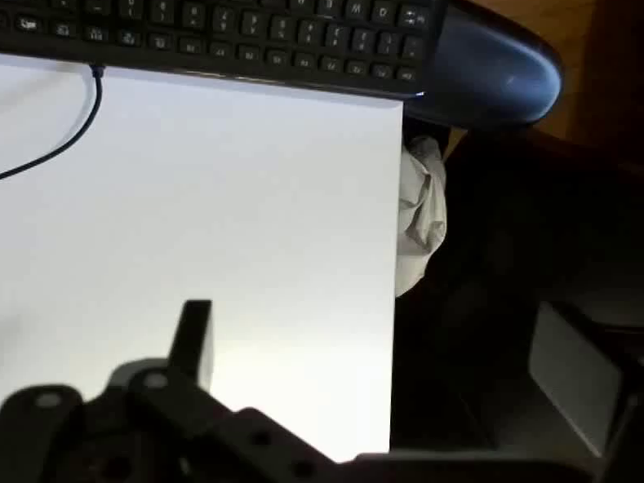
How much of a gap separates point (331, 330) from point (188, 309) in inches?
16.27

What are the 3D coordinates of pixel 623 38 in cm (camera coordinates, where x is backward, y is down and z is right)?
(-145.6, -45.9, 67.6)

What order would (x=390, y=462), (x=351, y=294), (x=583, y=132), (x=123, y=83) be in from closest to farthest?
(x=390, y=462), (x=123, y=83), (x=351, y=294), (x=583, y=132)

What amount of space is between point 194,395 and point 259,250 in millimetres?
381

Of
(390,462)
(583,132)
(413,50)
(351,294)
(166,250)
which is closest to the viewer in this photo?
(390,462)

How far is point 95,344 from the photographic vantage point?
0.477 meters

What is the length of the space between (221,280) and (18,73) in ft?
0.706

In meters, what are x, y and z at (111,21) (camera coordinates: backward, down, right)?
(-0.353, -0.133, -0.127)

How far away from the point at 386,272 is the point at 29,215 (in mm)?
300

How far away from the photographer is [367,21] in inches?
15.93

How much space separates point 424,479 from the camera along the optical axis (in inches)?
3.64

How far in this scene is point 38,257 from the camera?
42.8cm

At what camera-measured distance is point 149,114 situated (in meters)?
0.406

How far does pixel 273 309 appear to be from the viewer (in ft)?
1.702

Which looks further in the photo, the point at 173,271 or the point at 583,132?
the point at 583,132

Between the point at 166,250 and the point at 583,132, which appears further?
the point at 583,132

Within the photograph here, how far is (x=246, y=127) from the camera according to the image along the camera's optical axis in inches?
17.07

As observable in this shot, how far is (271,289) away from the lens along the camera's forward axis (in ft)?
1.668

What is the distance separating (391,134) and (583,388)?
0.352 meters

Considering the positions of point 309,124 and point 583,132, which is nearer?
point 309,124

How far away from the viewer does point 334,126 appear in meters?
0.455

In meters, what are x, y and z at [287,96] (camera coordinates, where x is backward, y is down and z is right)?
(-0.432, -0.104, -0.025)

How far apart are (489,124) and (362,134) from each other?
15.3 cm
